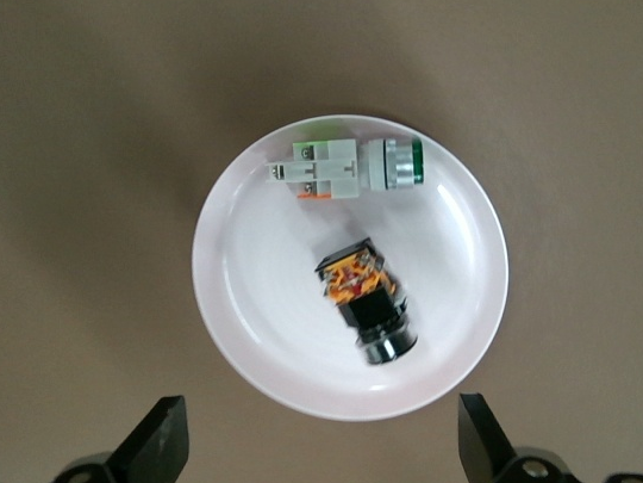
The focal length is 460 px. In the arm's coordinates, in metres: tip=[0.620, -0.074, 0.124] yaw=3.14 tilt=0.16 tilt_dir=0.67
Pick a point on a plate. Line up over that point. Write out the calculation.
Plate: pixel (261, 239)
Spot straight below the gripper: (353, 304)
Offset right in the picture ≈ -0.059 m
Offset up in the picture ≈ 0.031 m
Picture right, in the arm's axes = (cos(yaw), sin(yaw)) = (cos(3.14), sin(3.14)) = (-1.000, 0.002)
Picture up, in the arm's axes = (-sin(yaw), cos(yaw)) = (-0.002, -1.000)
Move = offset right × picture right + offset up × picture up = -0.059 × (-1.000, 0.002) + 0.031 × (-0.002, -1.000) = (0.059, -0.031) m
Goal = tip + move = (0.620, -0.074) + (0.059, -0.031) = (0.679, -0.105) m
Distance to move = √(0.059² + (-0.031)²) = 0.067 m
Lined up before moving (within 0.02 m)? 0.067 ≥ 0.02, so no
